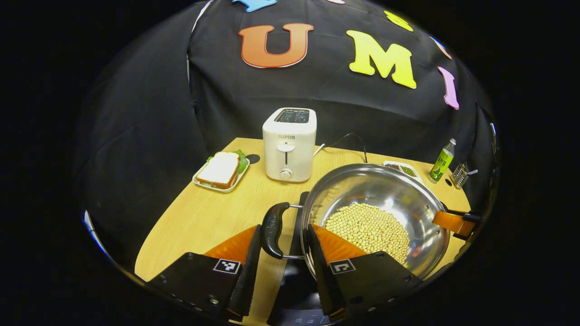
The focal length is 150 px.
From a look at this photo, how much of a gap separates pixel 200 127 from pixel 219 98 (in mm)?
185

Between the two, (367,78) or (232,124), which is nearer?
(367,78)

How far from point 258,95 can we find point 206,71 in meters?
0.289

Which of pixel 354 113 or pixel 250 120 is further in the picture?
pixel 250 120

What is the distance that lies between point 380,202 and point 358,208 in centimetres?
4.9

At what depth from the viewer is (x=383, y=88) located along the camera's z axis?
1.333 feet

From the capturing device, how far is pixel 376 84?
0.406 metres

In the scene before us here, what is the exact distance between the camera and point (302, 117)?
34.2 cm

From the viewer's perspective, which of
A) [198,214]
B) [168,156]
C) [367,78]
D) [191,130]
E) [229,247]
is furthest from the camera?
[191,130]

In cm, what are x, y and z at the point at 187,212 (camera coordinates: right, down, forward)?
(-22.3, 11.7, 24.8)

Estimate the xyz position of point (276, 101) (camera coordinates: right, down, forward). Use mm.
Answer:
(-48, -286, 513)

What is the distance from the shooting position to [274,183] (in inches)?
13.71

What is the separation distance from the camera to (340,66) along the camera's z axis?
39.5cm

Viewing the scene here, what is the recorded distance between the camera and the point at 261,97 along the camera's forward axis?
1.662 ft

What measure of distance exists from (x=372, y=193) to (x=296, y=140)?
7.15 inches

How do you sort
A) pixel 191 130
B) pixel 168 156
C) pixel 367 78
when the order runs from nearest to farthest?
pixel 367 78 → pixel 168 156 → pixel 191 130

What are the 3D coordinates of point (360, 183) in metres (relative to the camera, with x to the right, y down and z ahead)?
(0.121, 0.034, 0.221)

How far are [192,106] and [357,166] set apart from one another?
68.6 centimetres

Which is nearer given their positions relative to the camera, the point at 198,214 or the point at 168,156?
the point at 198,214

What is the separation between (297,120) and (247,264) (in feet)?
1.021

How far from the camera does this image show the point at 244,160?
377 mm

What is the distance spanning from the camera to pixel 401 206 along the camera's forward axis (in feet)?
0.655

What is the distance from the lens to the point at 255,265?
3.16 inches
